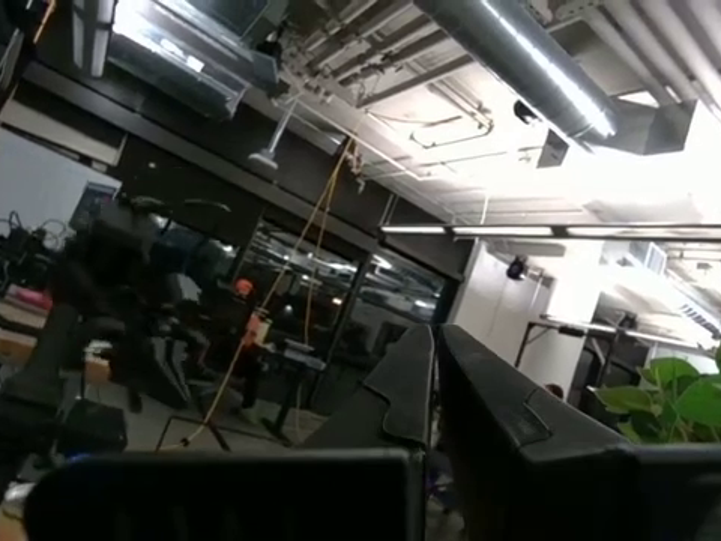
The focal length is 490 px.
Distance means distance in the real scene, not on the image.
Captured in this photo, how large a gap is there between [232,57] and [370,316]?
2.473 meters

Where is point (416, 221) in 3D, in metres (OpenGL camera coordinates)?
(0.559, 0.479, -4.817)

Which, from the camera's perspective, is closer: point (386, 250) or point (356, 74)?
point (356, 74)

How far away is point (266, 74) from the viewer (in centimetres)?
332.5

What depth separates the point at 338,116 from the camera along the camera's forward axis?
3866mm

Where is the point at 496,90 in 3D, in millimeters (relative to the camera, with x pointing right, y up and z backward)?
(843, 1111, -2983)

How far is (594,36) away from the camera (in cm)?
215.7

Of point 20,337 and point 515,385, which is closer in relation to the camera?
point 515,385

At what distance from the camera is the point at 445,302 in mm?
4929

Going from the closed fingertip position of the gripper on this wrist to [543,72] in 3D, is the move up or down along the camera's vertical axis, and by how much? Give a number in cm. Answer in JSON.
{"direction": "up", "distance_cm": 84.4}

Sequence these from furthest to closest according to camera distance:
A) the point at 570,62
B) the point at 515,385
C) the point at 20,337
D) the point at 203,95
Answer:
the point at 203,95 → the point at 570,62 → the point at 20,337 → the point at 515,385

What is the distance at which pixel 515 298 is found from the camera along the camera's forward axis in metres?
4.631

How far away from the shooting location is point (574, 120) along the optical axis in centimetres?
221.0

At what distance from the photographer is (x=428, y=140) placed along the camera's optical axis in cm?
384.7

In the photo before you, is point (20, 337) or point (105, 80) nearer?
point (20, 337)

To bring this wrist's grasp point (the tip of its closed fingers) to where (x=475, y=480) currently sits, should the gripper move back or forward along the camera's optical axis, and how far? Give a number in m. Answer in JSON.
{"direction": "back", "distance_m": 0.033}

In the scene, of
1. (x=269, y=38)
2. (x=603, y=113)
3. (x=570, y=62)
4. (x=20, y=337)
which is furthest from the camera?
(x=269, y=38)

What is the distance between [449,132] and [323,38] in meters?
1.136

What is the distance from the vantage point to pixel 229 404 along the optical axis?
4.298 m

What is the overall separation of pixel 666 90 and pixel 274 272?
10.610 ft

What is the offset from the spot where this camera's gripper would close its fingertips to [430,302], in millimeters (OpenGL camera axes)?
(683, -303, -4776)

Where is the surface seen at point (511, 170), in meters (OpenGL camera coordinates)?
(1.139, 0.752, -3.632)

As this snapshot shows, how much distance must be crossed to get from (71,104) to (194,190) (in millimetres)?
1060

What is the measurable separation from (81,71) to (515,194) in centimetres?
349.3

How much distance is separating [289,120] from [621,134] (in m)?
2.984

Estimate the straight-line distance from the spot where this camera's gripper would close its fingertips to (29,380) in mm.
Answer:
693

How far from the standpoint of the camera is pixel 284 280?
4439mm
